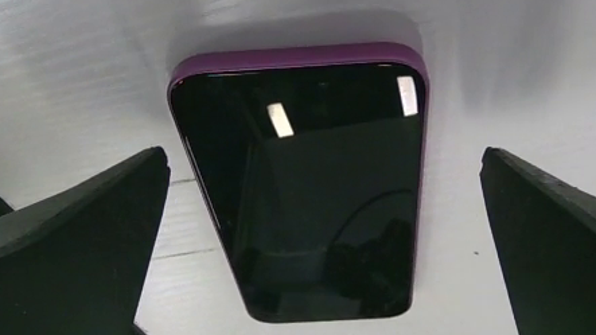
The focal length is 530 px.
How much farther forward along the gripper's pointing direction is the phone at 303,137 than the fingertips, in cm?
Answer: 0.6 centimeters
